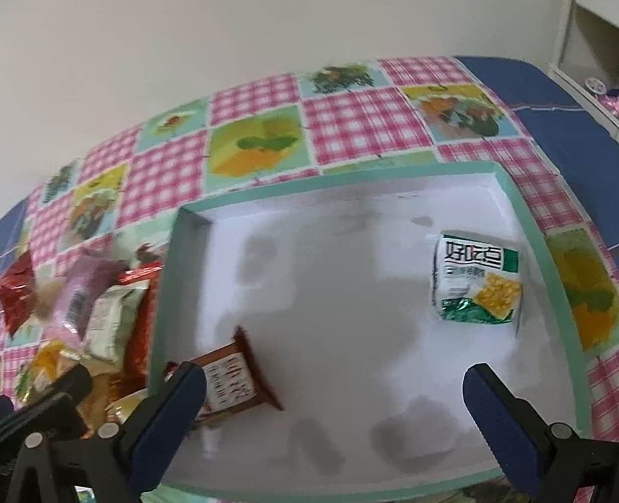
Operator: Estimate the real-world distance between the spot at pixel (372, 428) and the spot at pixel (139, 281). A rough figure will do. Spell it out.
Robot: twenty-three centimetres
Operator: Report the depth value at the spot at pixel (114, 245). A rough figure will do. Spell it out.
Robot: thirty centimetres
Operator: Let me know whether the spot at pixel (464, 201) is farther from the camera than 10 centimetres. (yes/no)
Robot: yes
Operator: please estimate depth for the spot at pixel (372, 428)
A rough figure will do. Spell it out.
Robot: seventeen centimetres
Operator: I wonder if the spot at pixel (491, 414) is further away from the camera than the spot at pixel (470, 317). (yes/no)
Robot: no
